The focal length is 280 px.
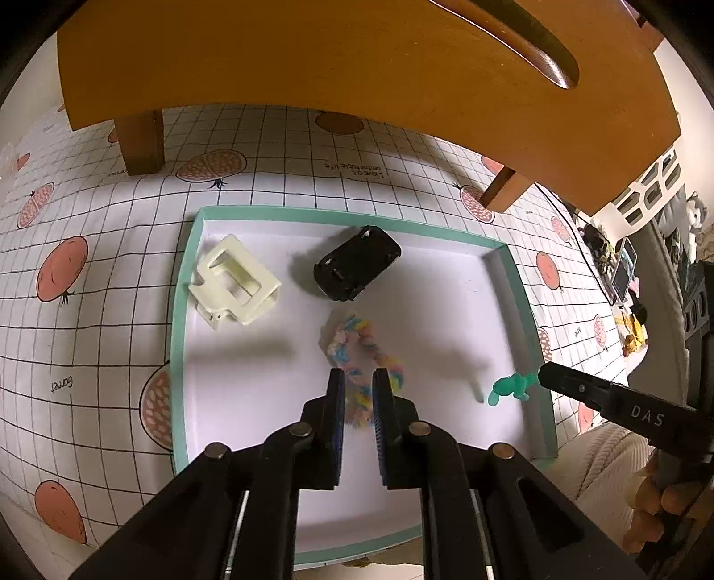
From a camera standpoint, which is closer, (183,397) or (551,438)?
(183,397)

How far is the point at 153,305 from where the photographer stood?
0.518 feet

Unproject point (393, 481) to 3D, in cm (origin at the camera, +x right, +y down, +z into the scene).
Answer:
(1.0, 4.8, 6.5)

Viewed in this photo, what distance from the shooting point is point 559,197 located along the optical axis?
0.504m

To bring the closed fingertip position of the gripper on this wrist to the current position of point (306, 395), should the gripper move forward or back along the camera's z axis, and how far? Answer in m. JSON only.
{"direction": "forward", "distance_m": 0.040}

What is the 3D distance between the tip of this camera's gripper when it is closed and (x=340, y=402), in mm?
32

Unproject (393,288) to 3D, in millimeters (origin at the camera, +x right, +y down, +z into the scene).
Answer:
(31, -15, 223)

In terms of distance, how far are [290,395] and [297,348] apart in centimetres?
3.3

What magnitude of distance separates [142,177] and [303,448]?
0.280 metres

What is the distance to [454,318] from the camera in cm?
23.2

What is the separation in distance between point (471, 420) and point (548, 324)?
186 millimetres

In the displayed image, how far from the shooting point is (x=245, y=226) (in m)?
0.192

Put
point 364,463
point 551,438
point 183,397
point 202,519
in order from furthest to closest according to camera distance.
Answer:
1. point 551,438
2. point 364,463
3. point 183,397
4. point 202,519

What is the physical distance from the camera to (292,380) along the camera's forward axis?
6.75 inches

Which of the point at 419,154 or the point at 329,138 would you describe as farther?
the point at 419,154

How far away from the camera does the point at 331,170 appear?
26.3 cm

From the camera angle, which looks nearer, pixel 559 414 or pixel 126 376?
pixel 126 376

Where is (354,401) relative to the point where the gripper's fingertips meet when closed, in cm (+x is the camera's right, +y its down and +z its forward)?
(-0.1, 2.8, 4.5)

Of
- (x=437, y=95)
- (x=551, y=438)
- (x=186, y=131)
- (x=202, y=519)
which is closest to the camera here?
(x=202, y=519)

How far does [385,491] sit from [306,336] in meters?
0.124

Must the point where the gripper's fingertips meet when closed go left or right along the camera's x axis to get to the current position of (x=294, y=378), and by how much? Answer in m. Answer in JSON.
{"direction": "left", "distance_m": 0.040}

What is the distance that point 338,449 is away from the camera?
0.076m

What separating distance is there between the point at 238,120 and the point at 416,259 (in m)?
0.271

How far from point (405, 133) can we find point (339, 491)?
43.8 cm

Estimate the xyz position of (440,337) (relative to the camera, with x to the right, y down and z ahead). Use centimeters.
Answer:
(7.0, 2.6, 22.0)

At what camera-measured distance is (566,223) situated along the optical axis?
0.451 meters

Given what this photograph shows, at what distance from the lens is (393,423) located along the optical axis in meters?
0.083
